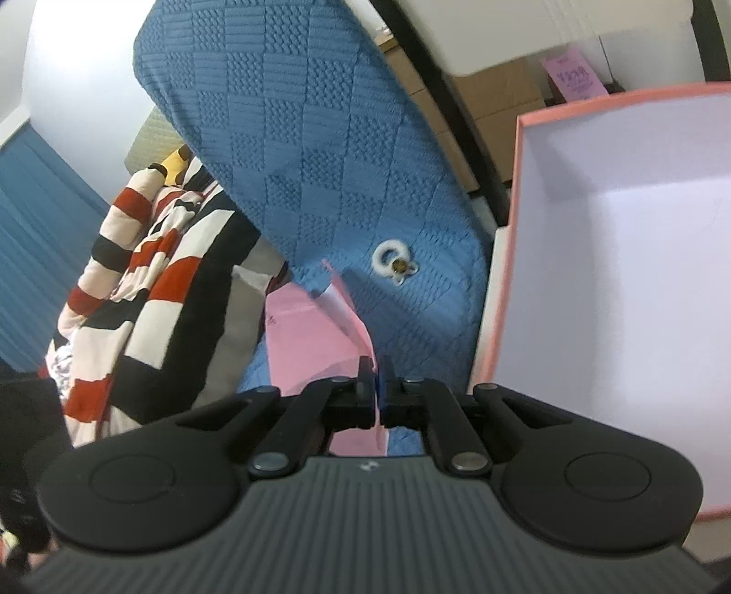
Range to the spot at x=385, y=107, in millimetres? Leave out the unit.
317
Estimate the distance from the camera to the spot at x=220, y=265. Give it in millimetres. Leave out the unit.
522
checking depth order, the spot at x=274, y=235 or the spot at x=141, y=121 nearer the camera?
spot at x=274, y=235
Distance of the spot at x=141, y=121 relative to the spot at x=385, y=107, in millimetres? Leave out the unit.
2014
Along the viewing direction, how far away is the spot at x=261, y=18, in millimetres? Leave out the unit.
278
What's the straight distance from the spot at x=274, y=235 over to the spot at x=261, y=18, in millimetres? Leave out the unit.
346
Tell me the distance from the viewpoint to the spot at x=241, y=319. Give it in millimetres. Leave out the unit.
531
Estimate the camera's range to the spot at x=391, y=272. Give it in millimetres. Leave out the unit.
427
